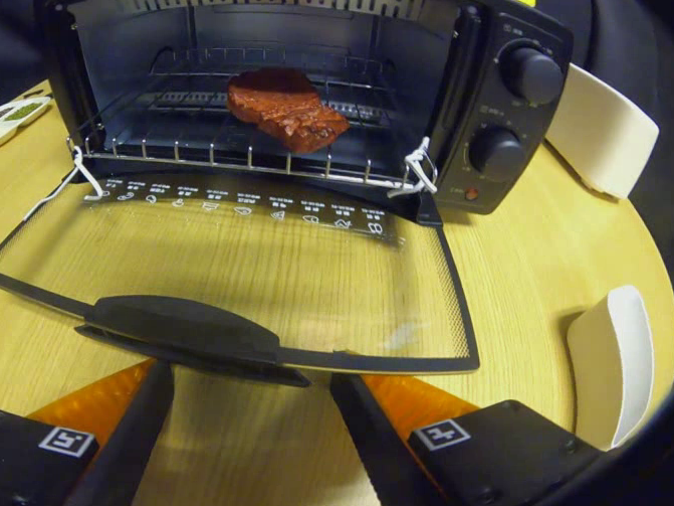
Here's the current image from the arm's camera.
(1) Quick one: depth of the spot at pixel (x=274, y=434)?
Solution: Somewhere near 0.139 m.
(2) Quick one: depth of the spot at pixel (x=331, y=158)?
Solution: Somewhere near 0.218 m.
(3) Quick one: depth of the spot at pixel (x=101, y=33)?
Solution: Somewhere near 0.133 m.
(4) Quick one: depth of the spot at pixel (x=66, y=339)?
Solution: Somewhere near 0.146 m.
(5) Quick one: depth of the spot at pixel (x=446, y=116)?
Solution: Somewhere near 0.176 m.
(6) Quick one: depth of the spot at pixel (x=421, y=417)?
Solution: Somewhere near 0.097 m.
